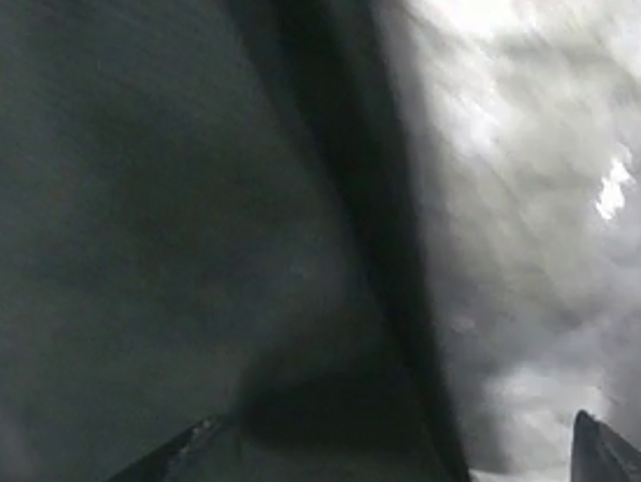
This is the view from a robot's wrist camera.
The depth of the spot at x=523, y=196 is 13.8cm.
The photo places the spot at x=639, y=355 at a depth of 13.8cm.
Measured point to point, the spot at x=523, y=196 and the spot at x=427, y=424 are 4.6cm apart.
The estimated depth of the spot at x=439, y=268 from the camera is 15.1cm.
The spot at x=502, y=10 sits 12.9cm from the camera.
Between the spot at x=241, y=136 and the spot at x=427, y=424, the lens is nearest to the spot at x=241, y=136.
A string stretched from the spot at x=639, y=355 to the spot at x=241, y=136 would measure 6.9cm.
